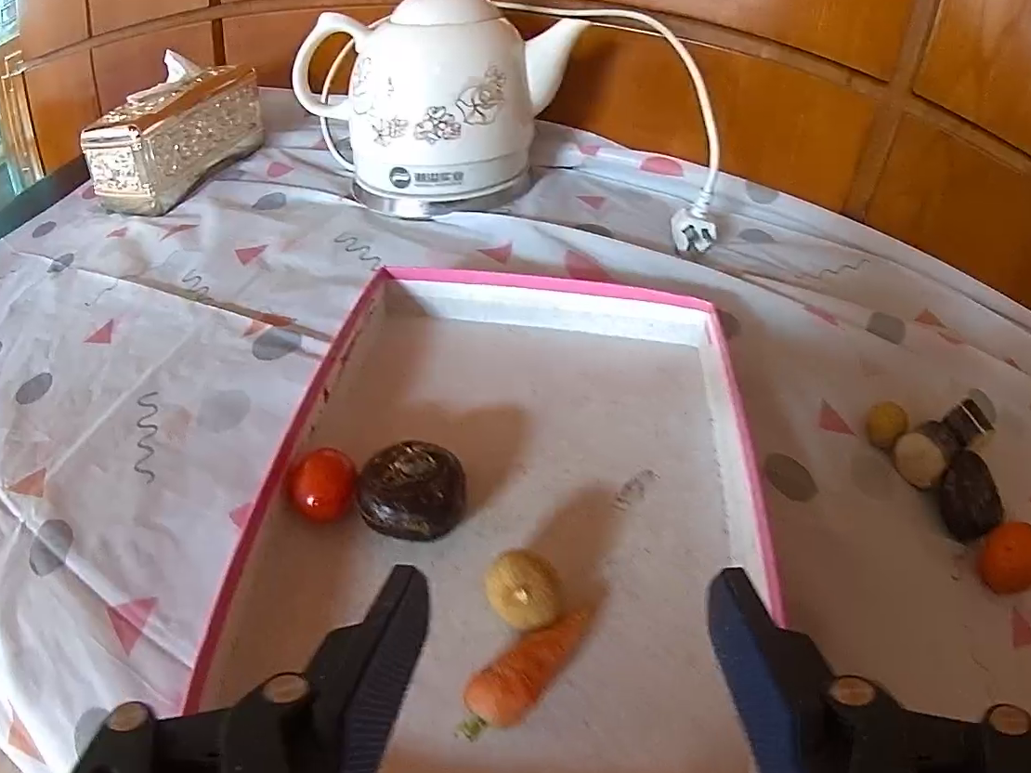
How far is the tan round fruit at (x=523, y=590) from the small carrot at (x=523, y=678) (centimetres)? about 3.1 cm
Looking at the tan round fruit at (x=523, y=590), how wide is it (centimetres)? about 2.4 cm
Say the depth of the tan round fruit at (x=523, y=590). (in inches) about 7.3 in
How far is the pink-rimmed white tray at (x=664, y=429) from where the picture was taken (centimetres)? about 27.1 cm
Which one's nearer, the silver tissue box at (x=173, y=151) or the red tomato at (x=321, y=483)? the red tomato
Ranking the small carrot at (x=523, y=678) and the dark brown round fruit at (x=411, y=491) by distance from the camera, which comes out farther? the dark brown round fruit
